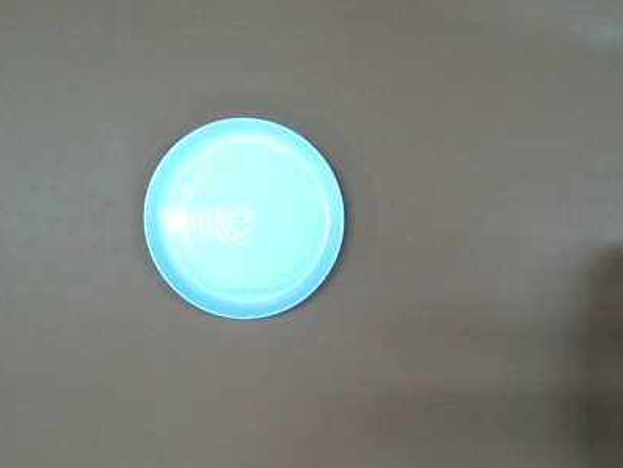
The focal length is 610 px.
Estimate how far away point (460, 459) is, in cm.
61.2
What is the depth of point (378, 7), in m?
0.576
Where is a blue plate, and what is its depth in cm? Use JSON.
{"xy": [244, 203], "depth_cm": 57.6}
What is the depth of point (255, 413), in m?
0.596
